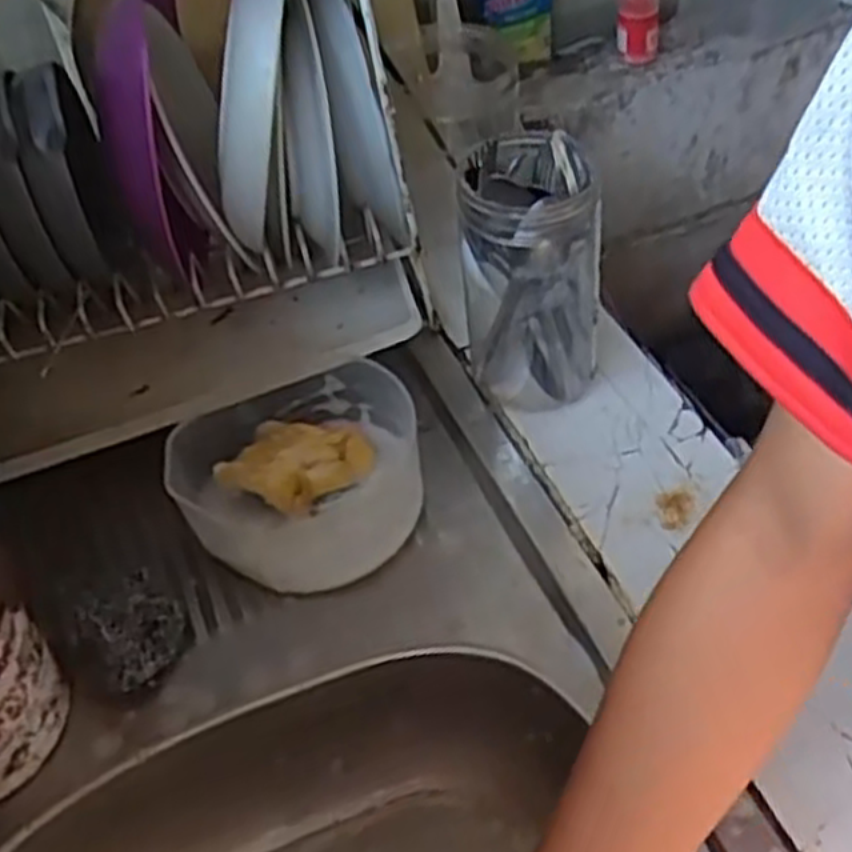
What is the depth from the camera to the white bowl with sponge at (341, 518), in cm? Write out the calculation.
Edge pixels: (166, 492), (414, 402)
True size across the line of sight ≈ 16.8 cm
Size in the image = √((414 - 166)² + (492 - 402)²) = 264 px
Focal length ≈ 1000 px
Distance = focal length × true size / size in the image = 1000 × 16.8 / 264 = 63.6 cm
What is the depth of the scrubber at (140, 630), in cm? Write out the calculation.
Edge pixels: (94, 593), (151, 686)
True size across the line of sight ≈ 6.3 cm
Size in the image = √((151 - 94)² + (686 - 593)²) = 109 px
Distance = focal length × true size / size in the image = 1000 × 6.3 / 109 = 57.8 cm
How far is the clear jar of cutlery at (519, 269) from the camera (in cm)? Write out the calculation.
Edge pixels: (528, 131), (528, 412)
True size across the line of sight ≈ 18.4 cm
Size in the image = 412 - 131 = 281 px
Distance = focal length × true size / size in the image = 1000 × 18.4 / 281 = 65.5 cm
